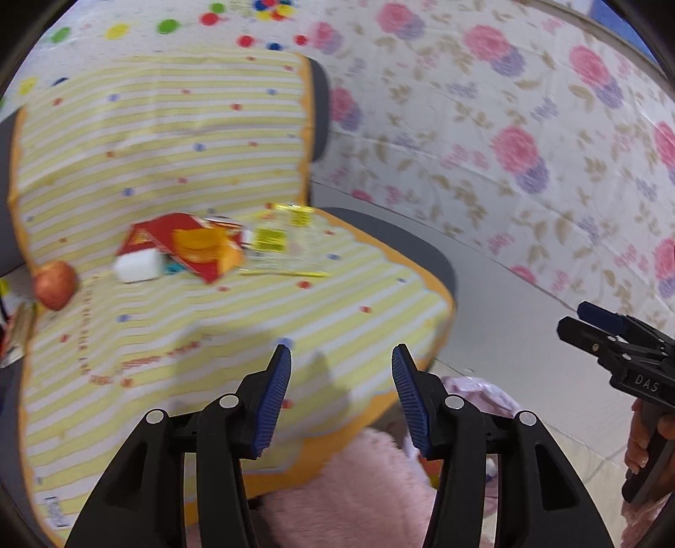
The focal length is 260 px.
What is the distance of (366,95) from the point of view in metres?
0.56

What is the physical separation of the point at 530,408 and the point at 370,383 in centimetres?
80.6

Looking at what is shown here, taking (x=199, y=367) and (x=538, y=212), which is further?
(x=538, y=212)

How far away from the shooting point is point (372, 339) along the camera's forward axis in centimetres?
25.6

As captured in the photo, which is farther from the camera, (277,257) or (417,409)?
(277,257)

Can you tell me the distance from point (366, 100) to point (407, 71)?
5.79 inches

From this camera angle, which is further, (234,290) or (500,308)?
(500,308)

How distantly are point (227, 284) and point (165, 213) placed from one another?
0.665ft

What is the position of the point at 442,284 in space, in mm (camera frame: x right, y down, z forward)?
(143, -3, 342)

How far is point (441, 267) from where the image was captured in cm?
37.6

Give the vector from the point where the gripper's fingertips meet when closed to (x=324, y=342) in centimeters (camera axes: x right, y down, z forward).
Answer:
(-1.4, 1.7, 11.2)

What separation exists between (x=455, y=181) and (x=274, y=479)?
2.123 ft

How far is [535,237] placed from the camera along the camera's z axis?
1.536 ft

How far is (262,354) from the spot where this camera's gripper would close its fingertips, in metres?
0.11

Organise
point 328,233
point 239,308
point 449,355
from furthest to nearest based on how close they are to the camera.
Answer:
1. point 449,355
2. point 328,233
3. point 239,308

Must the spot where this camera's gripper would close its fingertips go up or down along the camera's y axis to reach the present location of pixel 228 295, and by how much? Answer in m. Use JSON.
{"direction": "up", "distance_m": 0.026}

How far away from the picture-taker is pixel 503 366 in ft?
2.14

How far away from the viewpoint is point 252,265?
0.33 m

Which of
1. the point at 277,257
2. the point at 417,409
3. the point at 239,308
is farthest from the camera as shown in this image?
the point at 277,257

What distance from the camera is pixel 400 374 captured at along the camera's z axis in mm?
102

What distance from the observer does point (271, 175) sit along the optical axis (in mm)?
451

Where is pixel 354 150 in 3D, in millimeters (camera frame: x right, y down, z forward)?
(42, -393, 674)

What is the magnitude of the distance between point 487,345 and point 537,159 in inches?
20.90

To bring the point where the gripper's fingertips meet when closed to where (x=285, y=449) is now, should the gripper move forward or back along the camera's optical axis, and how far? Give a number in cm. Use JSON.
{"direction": "forward", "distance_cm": 3.4}

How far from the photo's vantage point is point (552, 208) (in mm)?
411

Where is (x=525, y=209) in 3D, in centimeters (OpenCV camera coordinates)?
(42.1, -17.6, 45.8)

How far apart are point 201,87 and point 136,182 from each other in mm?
188
